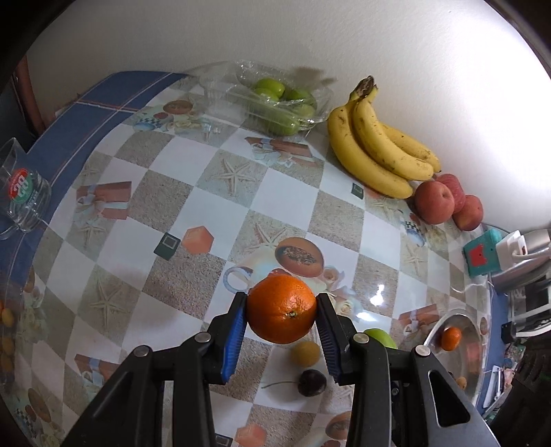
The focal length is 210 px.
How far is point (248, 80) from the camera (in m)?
0.277
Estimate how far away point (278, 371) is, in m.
0.167
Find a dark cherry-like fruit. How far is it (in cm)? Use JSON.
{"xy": [312, 382], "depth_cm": 15.4}
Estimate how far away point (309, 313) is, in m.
0.105
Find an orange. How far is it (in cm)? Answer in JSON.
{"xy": [282, 304], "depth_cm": 10.0}
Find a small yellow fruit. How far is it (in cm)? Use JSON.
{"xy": [305, 352], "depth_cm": 16.2}
